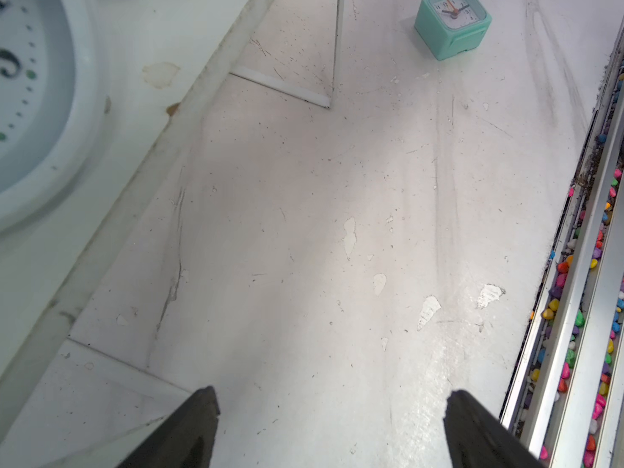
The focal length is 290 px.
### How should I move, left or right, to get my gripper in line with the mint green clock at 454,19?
right

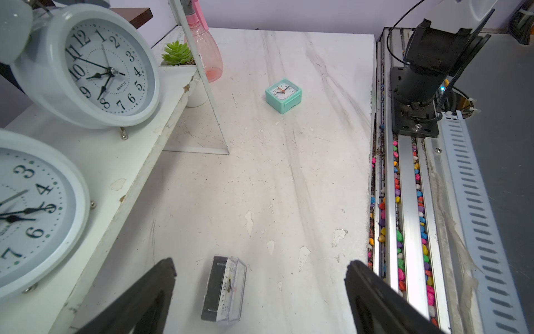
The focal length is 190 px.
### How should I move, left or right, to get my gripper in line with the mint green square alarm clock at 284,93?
right

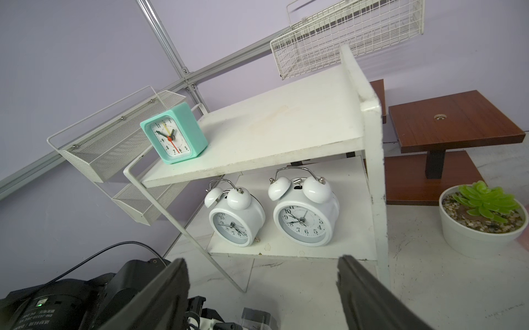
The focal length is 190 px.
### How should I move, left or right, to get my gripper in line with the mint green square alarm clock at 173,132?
left

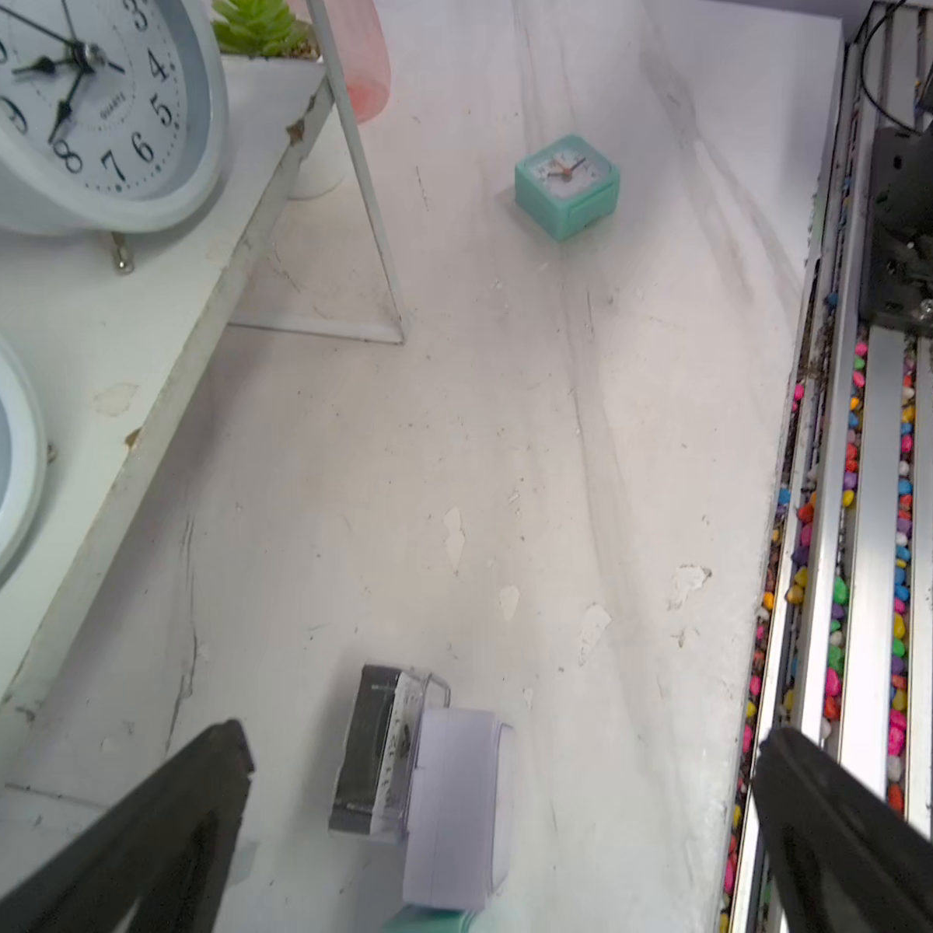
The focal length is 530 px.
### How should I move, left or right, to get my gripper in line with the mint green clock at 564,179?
right

